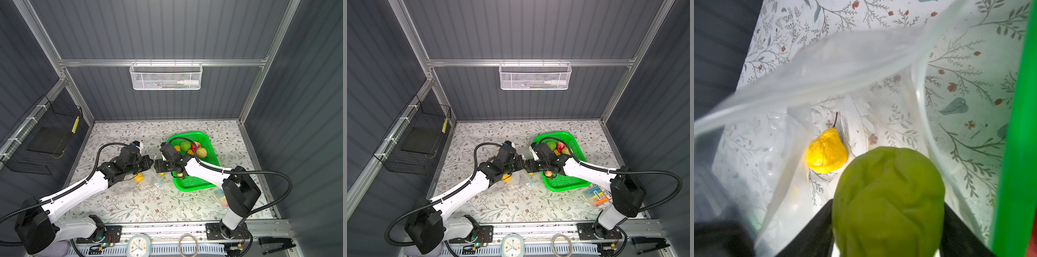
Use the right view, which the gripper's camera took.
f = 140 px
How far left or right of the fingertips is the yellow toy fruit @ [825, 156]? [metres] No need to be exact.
Left by 0.08 metres.
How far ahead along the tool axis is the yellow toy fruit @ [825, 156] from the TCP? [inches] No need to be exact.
4 inches.
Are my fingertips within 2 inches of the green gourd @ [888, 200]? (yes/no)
Yes.
